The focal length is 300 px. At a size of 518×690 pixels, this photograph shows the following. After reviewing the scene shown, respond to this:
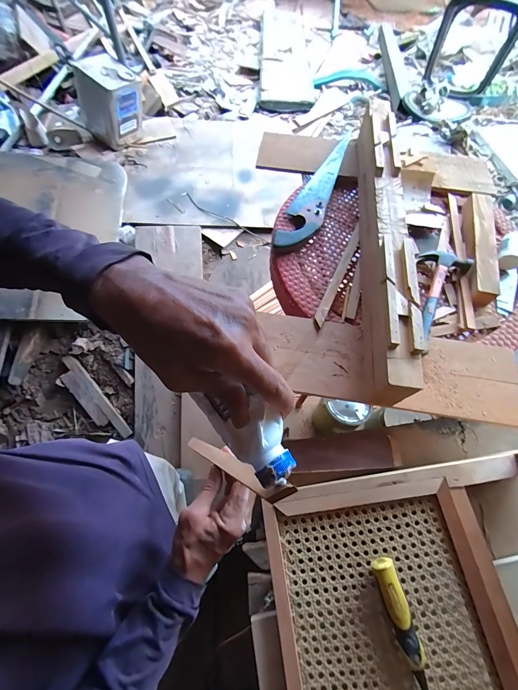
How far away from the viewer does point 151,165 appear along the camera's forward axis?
5.574 feet

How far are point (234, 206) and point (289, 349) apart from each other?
127.2 cm

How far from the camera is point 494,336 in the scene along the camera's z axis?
59.7 centimetres

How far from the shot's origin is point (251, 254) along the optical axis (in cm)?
150.5

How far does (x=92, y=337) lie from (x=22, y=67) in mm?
1839

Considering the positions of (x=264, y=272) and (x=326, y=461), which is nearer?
(x=326, y=461)

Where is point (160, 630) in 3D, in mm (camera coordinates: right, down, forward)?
(-101, 294, 309)

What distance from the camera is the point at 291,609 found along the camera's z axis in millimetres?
443

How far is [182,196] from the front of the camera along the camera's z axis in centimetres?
156.6

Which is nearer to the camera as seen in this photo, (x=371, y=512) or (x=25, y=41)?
(x=371, y=512)

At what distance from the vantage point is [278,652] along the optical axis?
446 mm

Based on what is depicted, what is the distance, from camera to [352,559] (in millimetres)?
452

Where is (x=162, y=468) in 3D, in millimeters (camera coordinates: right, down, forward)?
(-218, 278, 674)

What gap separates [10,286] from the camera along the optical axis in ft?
0.875

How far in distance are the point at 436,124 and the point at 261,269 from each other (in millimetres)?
1549

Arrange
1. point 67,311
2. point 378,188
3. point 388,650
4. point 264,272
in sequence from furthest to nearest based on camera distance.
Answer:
point 264,272
point 67,311
point 378,188
point 388,650

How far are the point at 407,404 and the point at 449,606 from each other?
0.276 metres

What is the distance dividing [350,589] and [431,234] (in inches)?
29.16

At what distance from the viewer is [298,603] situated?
1.458 feet

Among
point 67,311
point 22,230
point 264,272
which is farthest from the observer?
point 264,272

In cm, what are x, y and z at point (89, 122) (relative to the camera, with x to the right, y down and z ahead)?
(-94.1, -123.4, 165.7)

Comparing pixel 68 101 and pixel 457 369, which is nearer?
pixel 457 369

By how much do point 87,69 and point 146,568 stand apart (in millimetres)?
2082
